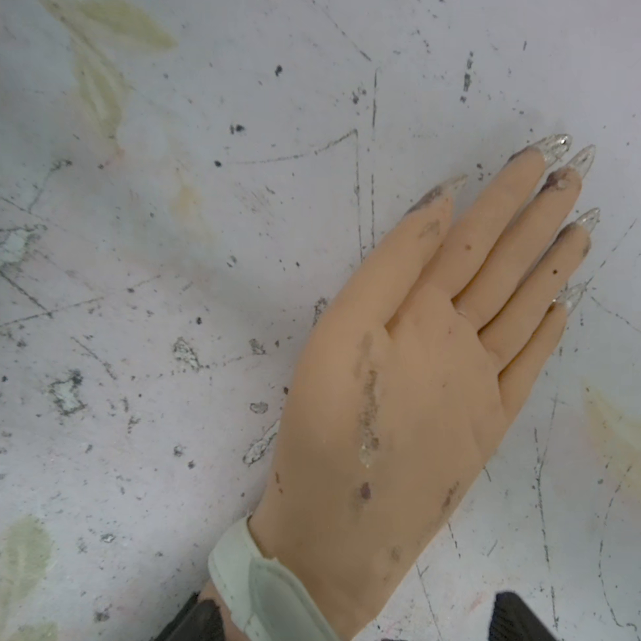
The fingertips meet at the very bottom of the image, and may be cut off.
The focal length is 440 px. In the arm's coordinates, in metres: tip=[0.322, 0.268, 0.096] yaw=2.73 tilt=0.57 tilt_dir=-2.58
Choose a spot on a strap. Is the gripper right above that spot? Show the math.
Strap: at (277, 616)
Going straight down, the gripper lands at: (311, 553)
Offset right in the picture ≈ -0.013 m
Offset up in the picture ≈ -0.009 m
Picture right, in the arm's axes = (cos(yaw), sin(yaw)) = (cos(2.73), sin(2.73)) = (-0.916, 0.400)
Picture up, in the arm's axes = (-sin(yaw), cos(yaw)) = (-0.400, -0.916)
Move = offset right * picture right + offset up * picture up = -0.013 * (-0.916, 0.400) + (-0.009) * (-0.400, -0.916) = (0.016, 0.003) m
New position = tip + move = (0.322, 0.268) + (0.016, 0.003) = (0.338, 0.271) m
Distance to move = sqrt(0.016^2 + 0.003^2) = 0.016 m
Lined up (within 0.02 m)? 0.016 < 0.02, so yes
